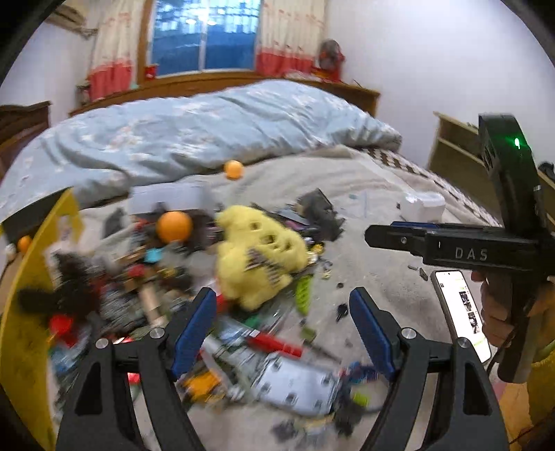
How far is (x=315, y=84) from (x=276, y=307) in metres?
2.400

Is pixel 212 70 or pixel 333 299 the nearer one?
pixel 333 299

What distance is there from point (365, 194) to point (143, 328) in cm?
44.8

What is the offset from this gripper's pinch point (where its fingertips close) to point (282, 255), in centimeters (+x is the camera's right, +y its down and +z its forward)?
(0.1, -1.4, 6.6)

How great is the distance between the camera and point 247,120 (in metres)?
0.545

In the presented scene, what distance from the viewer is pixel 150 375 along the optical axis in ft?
0.160

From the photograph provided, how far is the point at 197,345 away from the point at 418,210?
1.242ft

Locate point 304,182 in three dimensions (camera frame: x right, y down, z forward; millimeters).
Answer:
(49, -109, 452)

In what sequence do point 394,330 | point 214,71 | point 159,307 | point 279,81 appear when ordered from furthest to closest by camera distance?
point 214,71
point 279,81
point 159,307
point 394,330

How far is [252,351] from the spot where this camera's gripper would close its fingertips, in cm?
7.9

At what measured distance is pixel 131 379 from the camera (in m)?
0.118

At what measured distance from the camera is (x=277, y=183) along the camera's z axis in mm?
445

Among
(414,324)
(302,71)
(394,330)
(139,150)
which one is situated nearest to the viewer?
(394,330)

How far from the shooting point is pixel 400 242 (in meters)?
0.140

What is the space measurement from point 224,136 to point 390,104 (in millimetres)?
1801

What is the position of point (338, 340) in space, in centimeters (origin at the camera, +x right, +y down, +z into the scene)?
(5.6, 10.7, 18.6)

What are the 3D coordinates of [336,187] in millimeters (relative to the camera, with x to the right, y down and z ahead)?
(119, -99, 444)

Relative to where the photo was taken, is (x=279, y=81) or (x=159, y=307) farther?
(x=279, y=81)

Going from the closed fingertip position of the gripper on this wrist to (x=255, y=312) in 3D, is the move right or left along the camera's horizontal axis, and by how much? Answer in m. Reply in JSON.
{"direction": "left", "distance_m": 0.025}

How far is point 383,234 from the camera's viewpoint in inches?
6.07

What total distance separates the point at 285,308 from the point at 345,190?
31.3 cm

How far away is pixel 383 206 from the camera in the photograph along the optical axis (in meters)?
0.395

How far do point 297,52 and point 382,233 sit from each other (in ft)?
9.713

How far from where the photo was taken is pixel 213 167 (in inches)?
18.79

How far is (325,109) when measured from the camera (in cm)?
66.4

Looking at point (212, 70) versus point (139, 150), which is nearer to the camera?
point (139, 150)

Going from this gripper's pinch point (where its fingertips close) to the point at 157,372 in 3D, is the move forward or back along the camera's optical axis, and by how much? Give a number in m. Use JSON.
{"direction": "back", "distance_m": 0.080}
